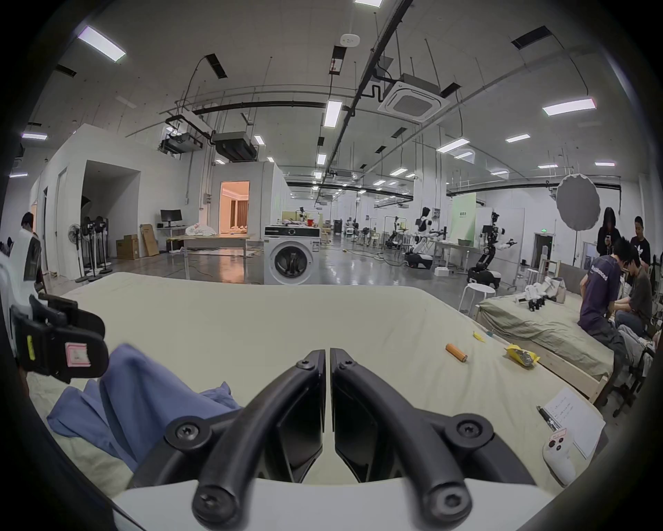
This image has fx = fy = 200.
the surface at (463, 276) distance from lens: 13.6 ft
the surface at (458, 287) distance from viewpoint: 10.5 ft
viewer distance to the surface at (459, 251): 16.7 ft
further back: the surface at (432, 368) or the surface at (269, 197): the surface at (269, 197)
